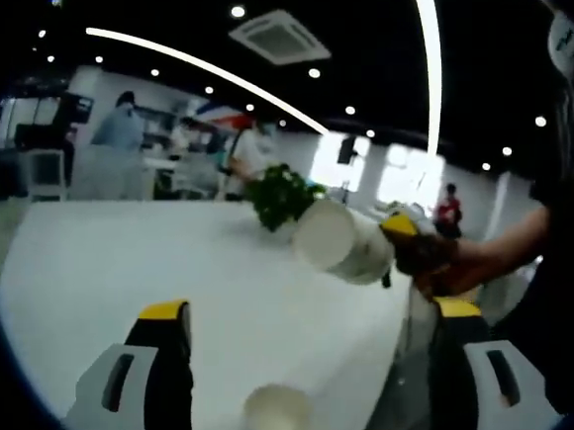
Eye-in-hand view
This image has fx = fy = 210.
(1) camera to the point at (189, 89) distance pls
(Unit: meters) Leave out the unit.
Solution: 4.170
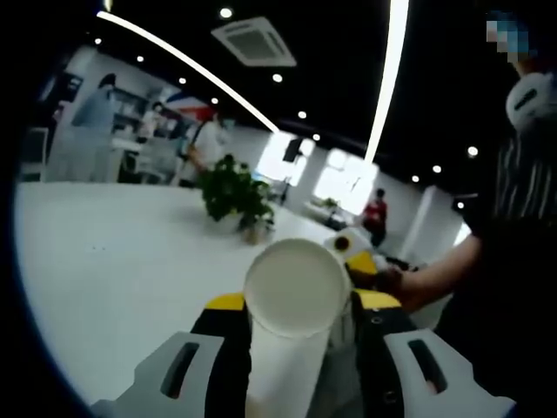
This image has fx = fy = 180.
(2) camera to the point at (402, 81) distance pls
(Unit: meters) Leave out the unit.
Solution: 1.827
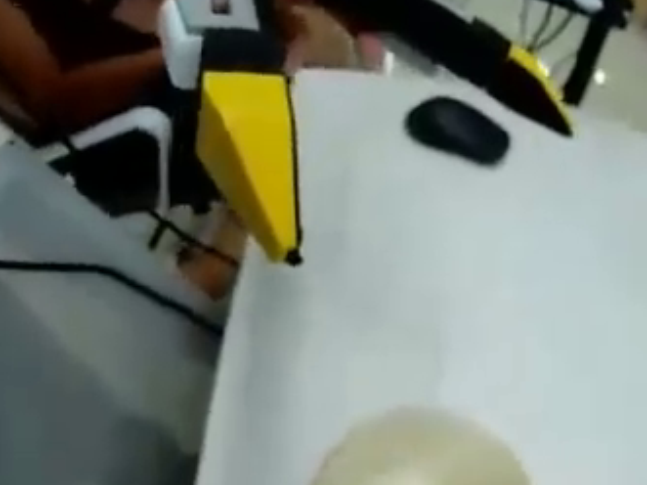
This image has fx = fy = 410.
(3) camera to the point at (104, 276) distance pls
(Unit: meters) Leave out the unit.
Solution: 0.212
